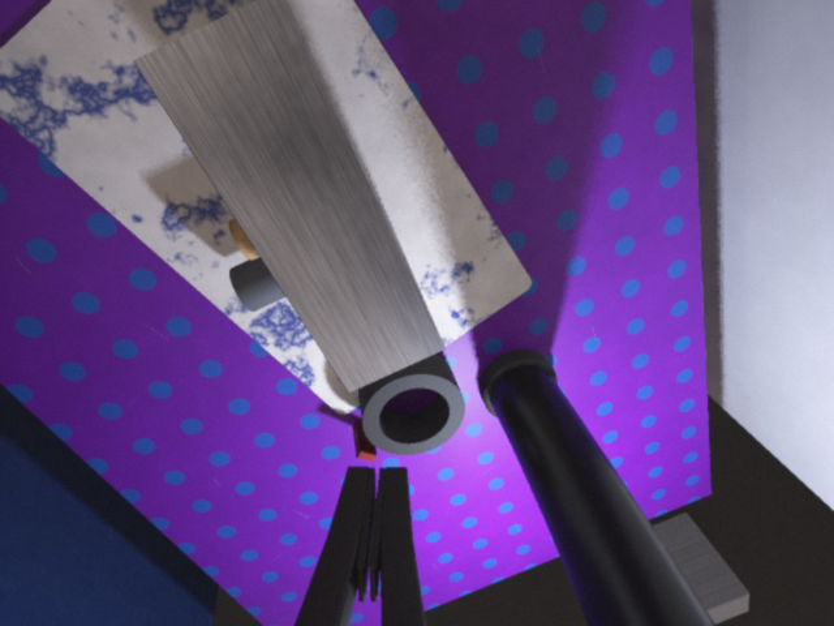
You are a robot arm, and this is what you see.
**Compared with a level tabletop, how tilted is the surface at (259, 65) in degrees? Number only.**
0

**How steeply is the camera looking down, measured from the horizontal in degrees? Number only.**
58

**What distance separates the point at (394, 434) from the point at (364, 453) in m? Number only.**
0.04

